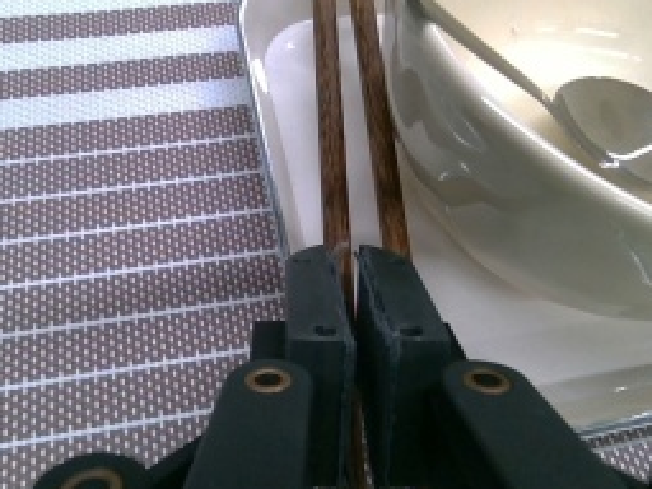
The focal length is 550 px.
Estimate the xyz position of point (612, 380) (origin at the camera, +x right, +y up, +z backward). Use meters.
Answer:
(0.069, -0.033, -0.137)

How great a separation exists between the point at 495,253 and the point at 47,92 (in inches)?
5.26

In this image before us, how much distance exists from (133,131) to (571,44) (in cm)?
12.9

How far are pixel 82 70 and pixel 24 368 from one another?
0.307 ft

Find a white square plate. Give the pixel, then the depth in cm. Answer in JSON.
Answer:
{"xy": [283, 72], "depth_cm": 17.2}

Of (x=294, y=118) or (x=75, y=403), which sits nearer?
(x=75, y=403)

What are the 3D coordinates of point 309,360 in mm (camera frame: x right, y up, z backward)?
(-2, -16, -78)

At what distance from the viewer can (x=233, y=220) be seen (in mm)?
146

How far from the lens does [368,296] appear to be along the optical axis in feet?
0.293

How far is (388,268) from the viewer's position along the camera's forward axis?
9.5 centimetres

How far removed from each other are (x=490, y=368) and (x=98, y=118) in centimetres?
13.3

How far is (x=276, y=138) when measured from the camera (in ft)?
0.522

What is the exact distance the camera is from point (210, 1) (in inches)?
7.35

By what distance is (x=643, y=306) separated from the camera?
10.4 cm

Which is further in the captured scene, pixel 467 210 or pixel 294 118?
pixel 294 118

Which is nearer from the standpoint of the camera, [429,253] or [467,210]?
[467,210]

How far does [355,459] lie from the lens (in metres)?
0.089

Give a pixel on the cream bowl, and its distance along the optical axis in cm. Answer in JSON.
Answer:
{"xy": [640, 212], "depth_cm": 8.0}

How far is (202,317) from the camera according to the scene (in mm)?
132
